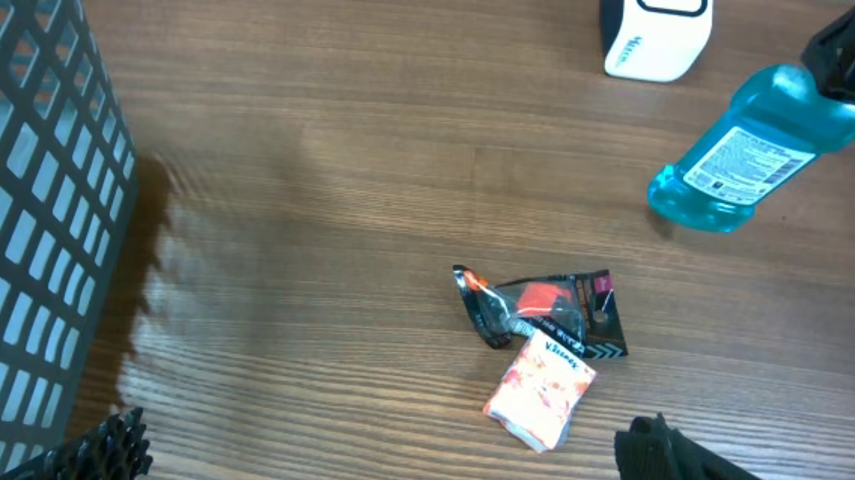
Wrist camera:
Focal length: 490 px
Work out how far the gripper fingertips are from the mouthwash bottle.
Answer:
About 36.2 cm straight-line.
